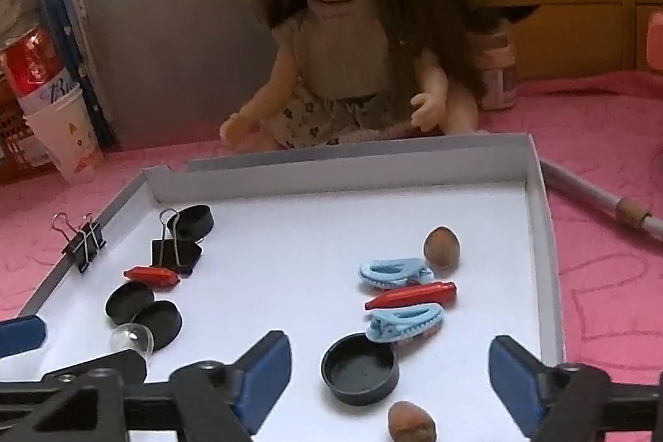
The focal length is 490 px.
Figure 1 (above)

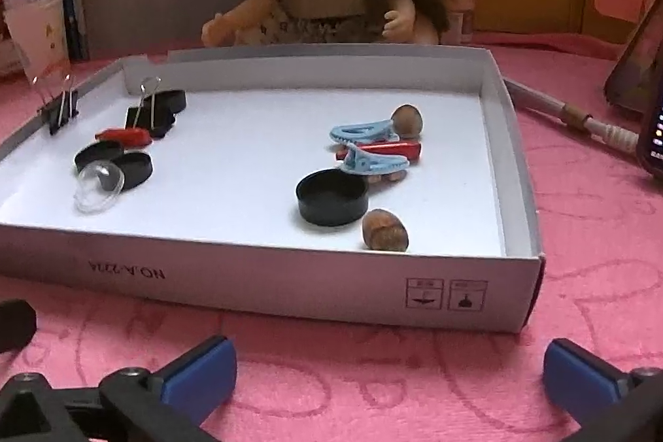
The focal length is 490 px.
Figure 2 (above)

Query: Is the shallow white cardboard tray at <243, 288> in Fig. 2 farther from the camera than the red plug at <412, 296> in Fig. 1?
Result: nope
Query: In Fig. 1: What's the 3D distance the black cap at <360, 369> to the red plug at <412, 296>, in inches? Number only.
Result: 1.8
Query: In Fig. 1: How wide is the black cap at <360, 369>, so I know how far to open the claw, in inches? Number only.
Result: 1.3
